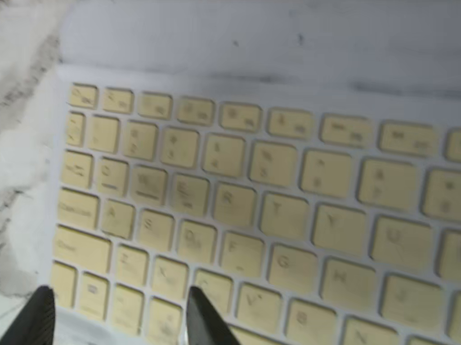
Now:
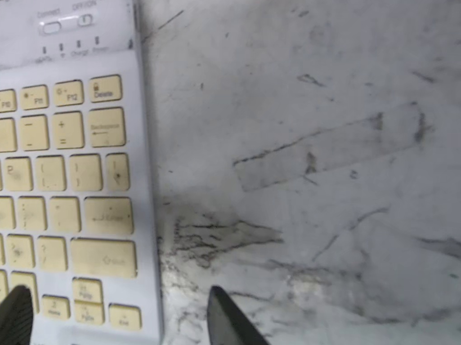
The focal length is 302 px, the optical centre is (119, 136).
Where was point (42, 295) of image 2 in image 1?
out of view
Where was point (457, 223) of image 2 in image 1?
out of view
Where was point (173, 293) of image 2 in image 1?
out of view
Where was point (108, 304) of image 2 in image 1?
out of view
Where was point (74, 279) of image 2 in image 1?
out of view
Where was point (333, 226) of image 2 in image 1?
out of view
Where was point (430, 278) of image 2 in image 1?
out of view
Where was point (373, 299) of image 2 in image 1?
out of view
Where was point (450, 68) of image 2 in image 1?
out of view
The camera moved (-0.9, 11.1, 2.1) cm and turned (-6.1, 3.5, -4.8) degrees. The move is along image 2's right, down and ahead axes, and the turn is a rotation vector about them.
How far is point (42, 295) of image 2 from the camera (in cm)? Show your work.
Same point in image 1: out of view, so can't triangulate
Depth by eye ≈ 14.7 cm
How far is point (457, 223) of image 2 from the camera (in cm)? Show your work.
Same point in image 1: out of view, so can't triangulate
Depth by eye ≈ 9.3 cm
